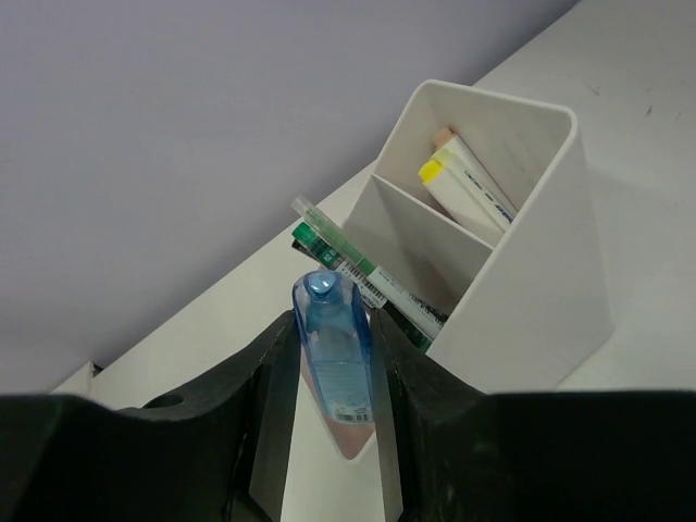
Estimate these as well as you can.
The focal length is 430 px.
Camera-to-point at (222, 447) range?
A) 91 mm
B) 61 mm
B) 61 mm
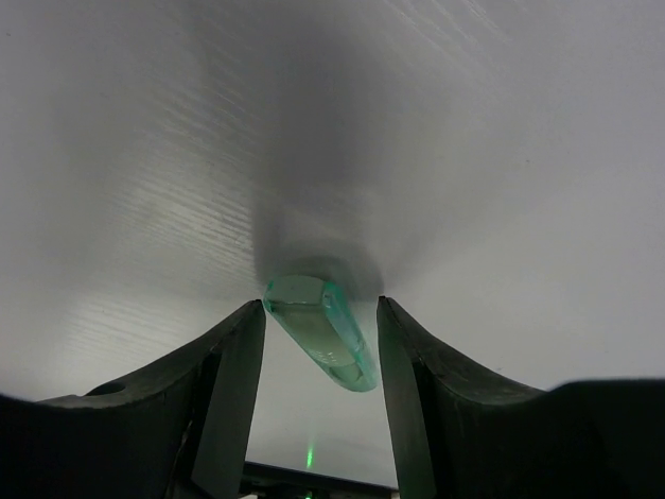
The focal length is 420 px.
Camera-to-point at (220, 195) range?
A) 30 mm
B) 245 mm
C) 60 mm
D) 121 mm
D) 121 mm
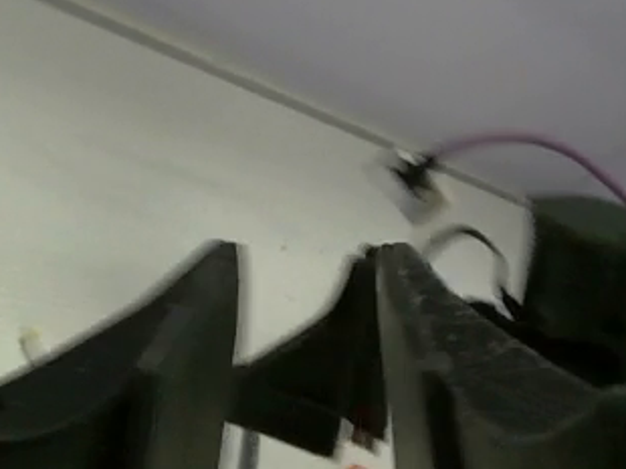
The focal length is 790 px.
Camera-to-point at (291, 120) range?
A) 808 mm
B) 427 mm
A) 808 mm
